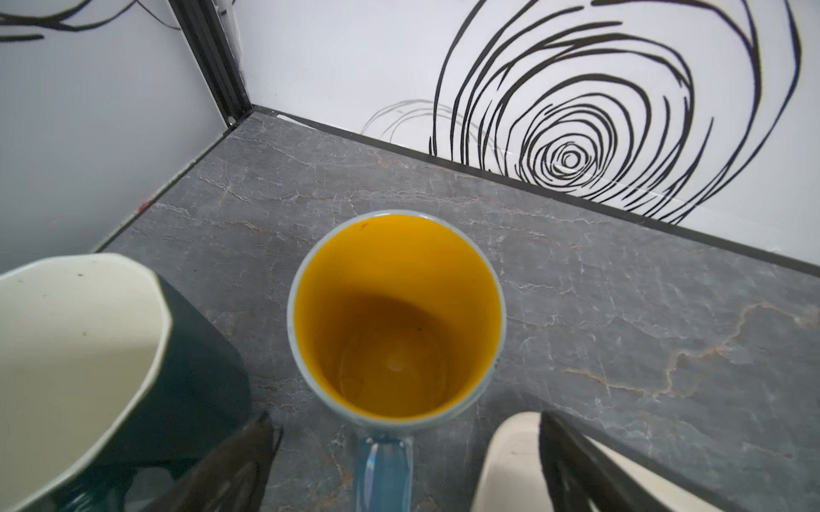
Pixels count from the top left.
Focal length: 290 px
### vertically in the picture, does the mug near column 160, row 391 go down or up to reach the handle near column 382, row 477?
down

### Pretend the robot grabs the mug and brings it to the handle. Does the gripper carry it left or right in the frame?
right

